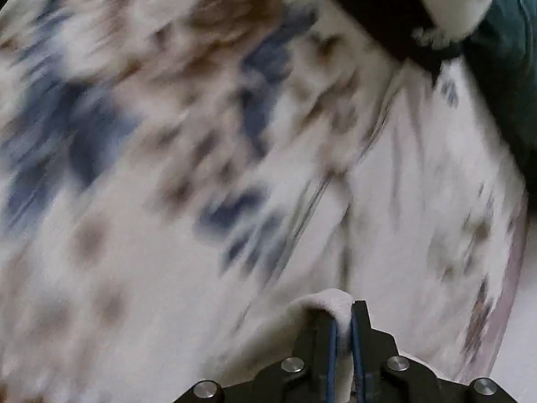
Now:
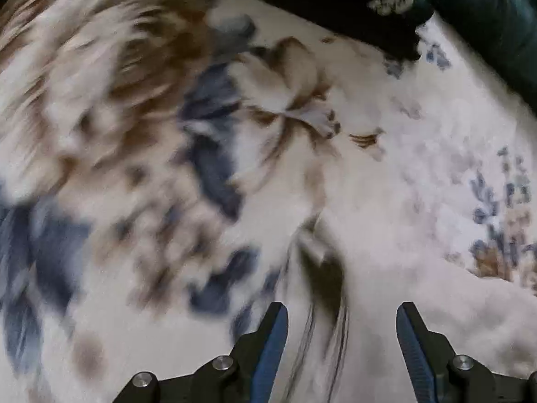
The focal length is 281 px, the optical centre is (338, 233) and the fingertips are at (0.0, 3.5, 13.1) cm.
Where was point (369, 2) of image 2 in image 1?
[413, 31]
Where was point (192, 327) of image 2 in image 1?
[192, 243]
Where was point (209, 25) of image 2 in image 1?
out of view
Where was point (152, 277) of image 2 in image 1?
[174, 187]
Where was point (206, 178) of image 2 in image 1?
[246, 121]
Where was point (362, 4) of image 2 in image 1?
[407, 30]
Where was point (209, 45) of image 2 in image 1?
[279, 16]
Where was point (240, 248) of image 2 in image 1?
[255, 190]
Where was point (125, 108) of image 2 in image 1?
[197, 39]
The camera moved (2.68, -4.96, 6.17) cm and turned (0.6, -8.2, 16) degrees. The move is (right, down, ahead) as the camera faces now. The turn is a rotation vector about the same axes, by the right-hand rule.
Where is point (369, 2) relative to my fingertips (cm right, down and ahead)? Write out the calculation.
Same point in image 1: (413, 31)
Lens distortion: too large to triangulate
Depth ≈ 18.4 cm
Right of the camera ≈ 2.7 cm
Down from the camera ≈ -20.2 cm
From the fingertips = (right, down, depth) - fingertips = (2.7, -20.2, 18.4) - (0.0, 3.5, 13.1) = (2.7, -23.7, 5.3) cm
If I closed now, would that point be between the fingertips? no
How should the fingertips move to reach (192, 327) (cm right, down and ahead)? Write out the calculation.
Same point in image 1: (192, 243)
Lens distortion: too large to triangulate
Depth ≈ 12.1 cm
Right of the camera ≈ -7.3 cm
Down from the camera ≈ 4.7 cm
From the fingertips = (right, down, depth) - fingertips = (-7.3, 4.7, 12.1) - (0.0, 3.5, 13.1) = (-7.3, 1.2, -1.0) cm
If I closed now, would that point be between the fingertips? no
